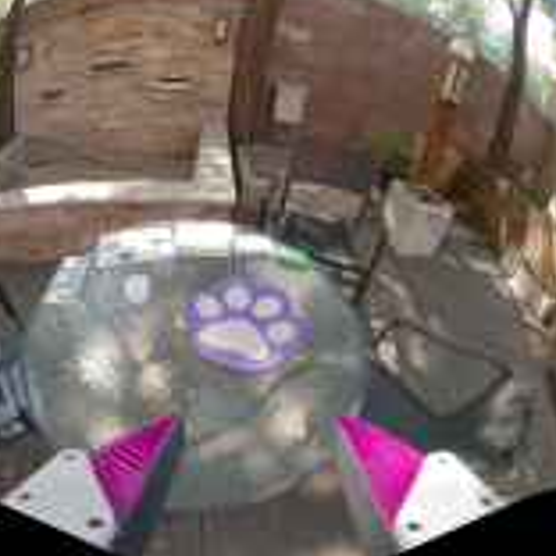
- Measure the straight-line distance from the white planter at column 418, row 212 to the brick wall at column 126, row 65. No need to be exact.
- 3098 millimeters.
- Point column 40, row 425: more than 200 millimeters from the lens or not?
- Yes.
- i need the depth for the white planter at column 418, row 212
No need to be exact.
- 2238 millimeters.
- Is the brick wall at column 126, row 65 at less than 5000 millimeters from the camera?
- Yes.
